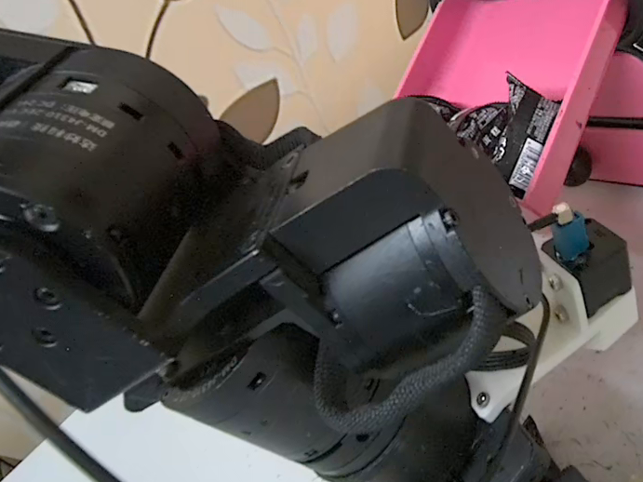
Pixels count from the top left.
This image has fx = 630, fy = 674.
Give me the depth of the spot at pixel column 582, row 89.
325 millimetres
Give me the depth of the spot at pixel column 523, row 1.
412 millimetres
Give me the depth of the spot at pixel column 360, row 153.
173 millimetres
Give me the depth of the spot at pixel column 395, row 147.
166 millimetres
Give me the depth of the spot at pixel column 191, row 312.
186 millimetres
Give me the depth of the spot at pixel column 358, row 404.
183 millimetres
